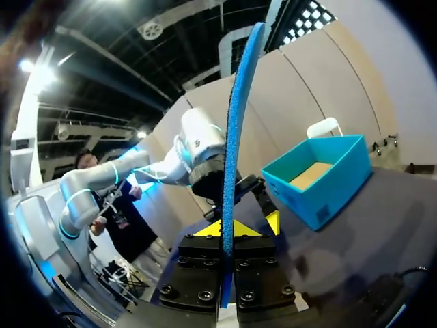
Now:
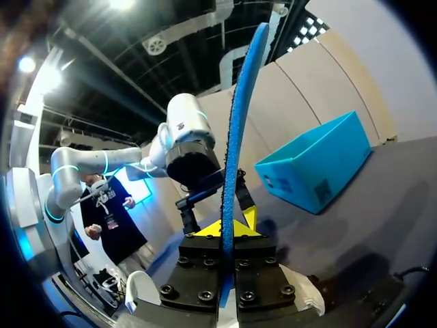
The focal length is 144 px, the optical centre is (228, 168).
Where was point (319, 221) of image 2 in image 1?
[319, 237]
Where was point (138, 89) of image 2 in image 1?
[135, 74]
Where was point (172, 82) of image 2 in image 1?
[170, 64]
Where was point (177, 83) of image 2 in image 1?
[176, 65]
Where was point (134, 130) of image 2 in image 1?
[133, 114]
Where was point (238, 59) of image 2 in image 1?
[238, 40]
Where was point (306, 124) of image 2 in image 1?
[310, 115]
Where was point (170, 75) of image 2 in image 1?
[168, 58]
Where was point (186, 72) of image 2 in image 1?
[184, 54]
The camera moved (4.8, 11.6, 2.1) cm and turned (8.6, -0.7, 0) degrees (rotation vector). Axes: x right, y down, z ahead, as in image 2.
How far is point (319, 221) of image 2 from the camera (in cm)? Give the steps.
In image 1: (319, 237)
Lens distortion: too large to triangulate
Estimated depth ≈ 24.1 cm
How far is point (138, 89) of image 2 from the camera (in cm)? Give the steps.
In image 1: (135, 74)
Lens distortion: too large to triangulate
Estimated depth ≈ 338.9 cm
